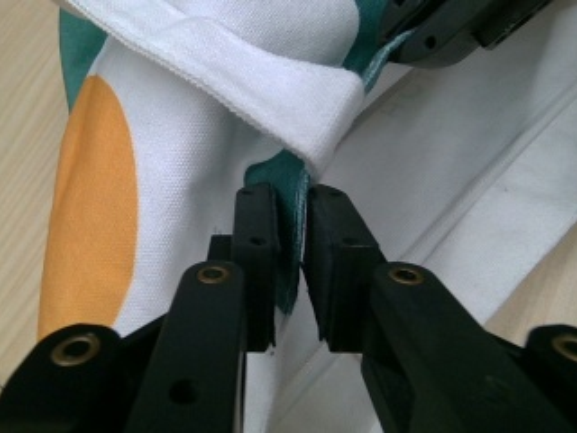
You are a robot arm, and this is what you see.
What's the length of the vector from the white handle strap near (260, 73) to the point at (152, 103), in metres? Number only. 0.050
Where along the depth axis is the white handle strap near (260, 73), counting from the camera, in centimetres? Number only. 8.8
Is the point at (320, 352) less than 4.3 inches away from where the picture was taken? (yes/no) no
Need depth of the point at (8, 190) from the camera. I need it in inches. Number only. 8.9
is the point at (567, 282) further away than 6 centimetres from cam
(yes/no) yes
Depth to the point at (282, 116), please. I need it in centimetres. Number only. 8.3
